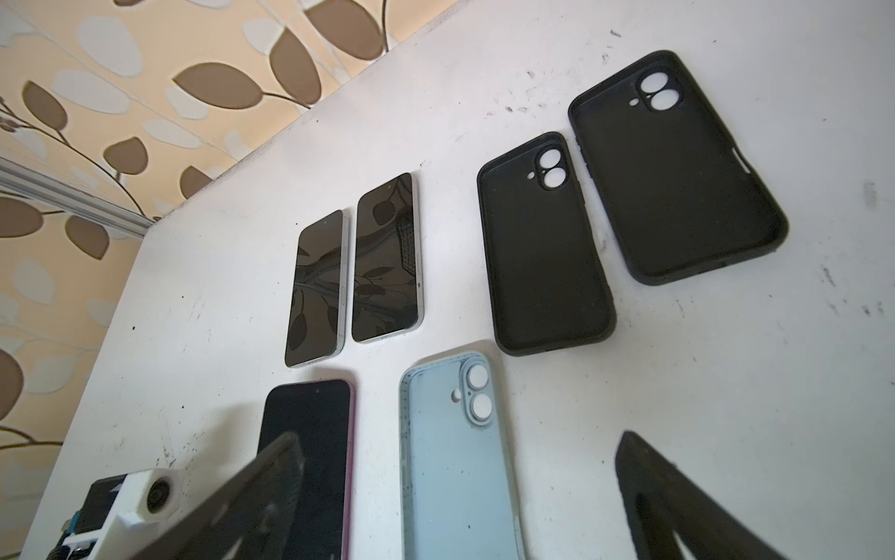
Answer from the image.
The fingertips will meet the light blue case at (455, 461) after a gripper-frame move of 1 millimetre left, 102 millimetres down and 66 millimetres forward.
